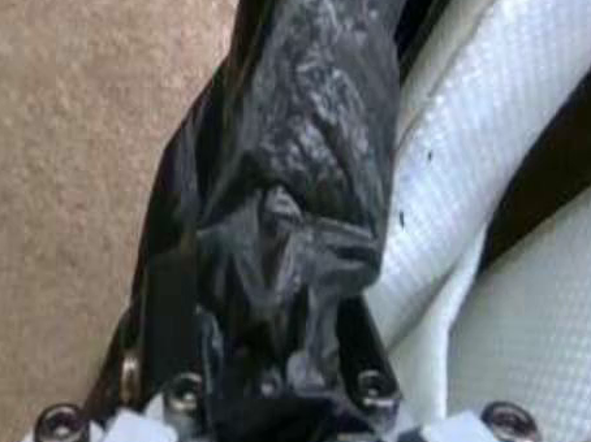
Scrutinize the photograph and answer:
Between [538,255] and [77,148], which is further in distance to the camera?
[77,148]

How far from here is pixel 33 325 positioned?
350 mm

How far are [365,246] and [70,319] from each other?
0.285m

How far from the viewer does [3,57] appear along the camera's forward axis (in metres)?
0.399

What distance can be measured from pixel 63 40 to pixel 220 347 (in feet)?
1.182

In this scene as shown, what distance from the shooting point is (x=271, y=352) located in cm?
10.5

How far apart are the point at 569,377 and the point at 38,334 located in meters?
0.278

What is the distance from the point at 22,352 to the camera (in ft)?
1.126

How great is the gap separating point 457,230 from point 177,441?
0.398 feet

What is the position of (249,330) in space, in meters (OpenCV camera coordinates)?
(-0.008, 0.014, 0.107)

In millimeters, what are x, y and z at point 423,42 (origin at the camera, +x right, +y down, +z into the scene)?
(31, -34, 172)

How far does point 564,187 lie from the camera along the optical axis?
215 mm

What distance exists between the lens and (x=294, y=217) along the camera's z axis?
11.2 cm

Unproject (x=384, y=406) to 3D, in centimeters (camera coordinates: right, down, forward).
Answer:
(1.3, 2.2, 10.4)

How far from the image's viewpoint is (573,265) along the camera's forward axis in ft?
0.631

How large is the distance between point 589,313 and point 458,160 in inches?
1.75

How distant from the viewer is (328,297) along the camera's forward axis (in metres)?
0.112

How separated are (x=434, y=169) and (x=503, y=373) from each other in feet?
0.155

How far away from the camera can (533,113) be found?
0.601 feet
